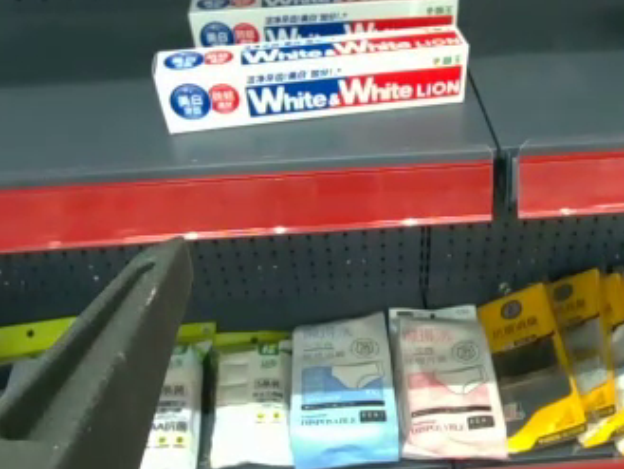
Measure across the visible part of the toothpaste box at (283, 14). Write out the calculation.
Actual size ≈ 20.7 cm
Edges: (190, 22), (458, 2)
Size in the image = sqrt((458 - 190)^2 + (22 - 2)^2) = 269 px
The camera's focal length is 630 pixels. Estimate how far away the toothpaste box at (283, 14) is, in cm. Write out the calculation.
Distance from the camera = focal length * actual size / size in the image = 630 * 20.7 / 269 = 48.5 cm
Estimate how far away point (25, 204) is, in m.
0.382
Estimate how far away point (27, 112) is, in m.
0.447
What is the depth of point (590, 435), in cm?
69.9
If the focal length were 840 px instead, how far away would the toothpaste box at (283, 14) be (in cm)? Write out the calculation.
Distance from the camera = focal length * actual size / size in the image = 840 * 20.7 / 269 = 64.6 cm
